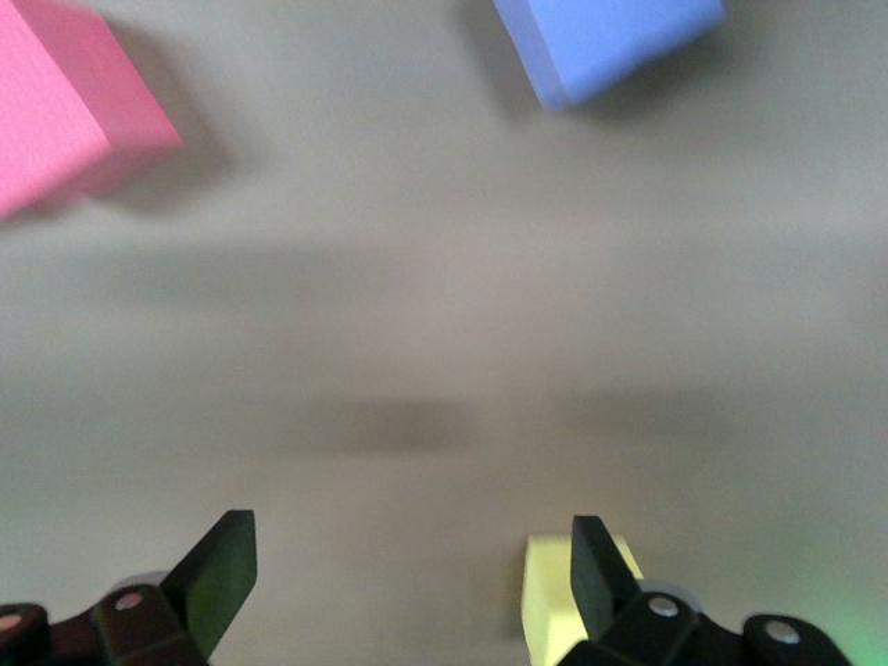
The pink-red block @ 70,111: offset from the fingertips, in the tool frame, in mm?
Left: 127 mm, up: 141 mm, forward: 41 mm
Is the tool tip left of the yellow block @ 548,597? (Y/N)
Y
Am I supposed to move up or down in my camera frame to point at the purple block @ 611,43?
Up
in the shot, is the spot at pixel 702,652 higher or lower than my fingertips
Lower
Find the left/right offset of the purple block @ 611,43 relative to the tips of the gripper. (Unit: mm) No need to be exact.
Right: 67 mm
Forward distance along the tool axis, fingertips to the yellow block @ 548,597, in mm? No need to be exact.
Approximately 112 mm
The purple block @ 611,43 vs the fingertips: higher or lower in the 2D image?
Higher
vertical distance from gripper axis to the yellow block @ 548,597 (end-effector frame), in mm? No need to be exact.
Down: 85 mm
